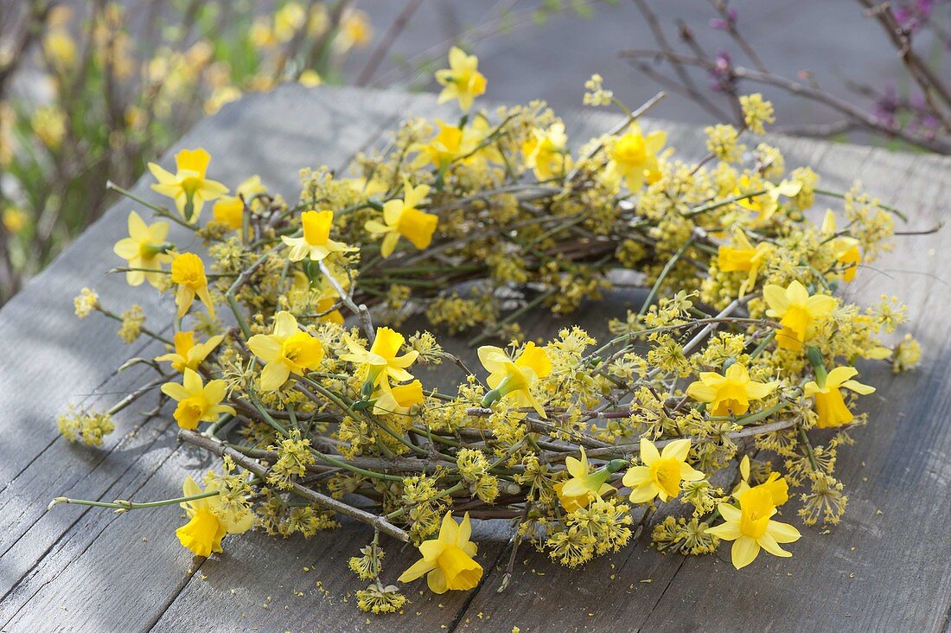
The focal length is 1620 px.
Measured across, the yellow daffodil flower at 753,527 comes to 0.05 m.
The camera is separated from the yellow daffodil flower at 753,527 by 0.96 m.
